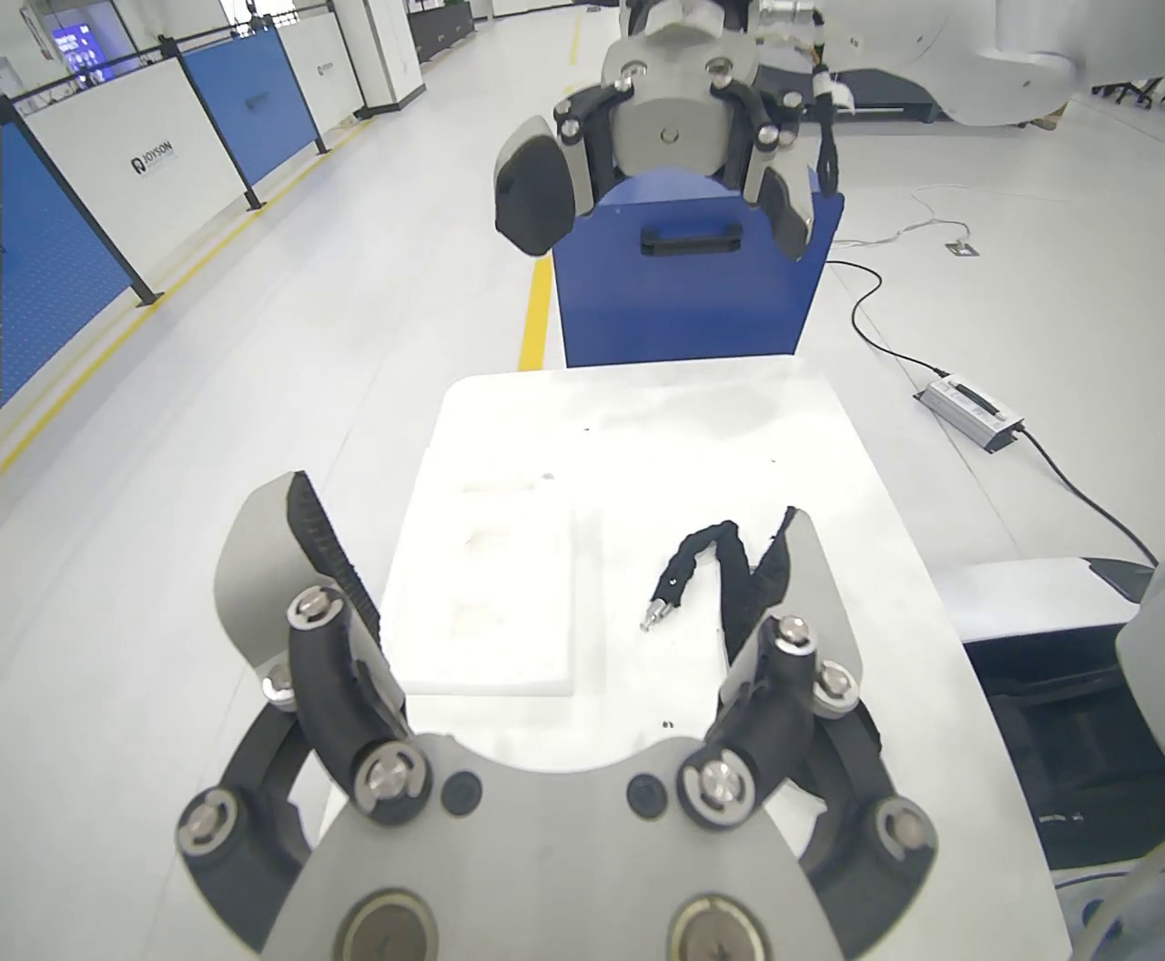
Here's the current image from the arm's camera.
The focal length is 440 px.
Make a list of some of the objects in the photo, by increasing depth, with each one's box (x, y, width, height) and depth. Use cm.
- blue partition panel: [553, 169, 291, 198], 71.3 cm
- silver power adapter: [915, 375, 108, 78], 120.3 cm
- white partition panel: [28, 60, 216, 212], 244.2 cm
- blue partition panel: [184, 30, 132, 155], 323.9 cm
- white partition panel: [279, 14, 84, 119], 399.1 cm

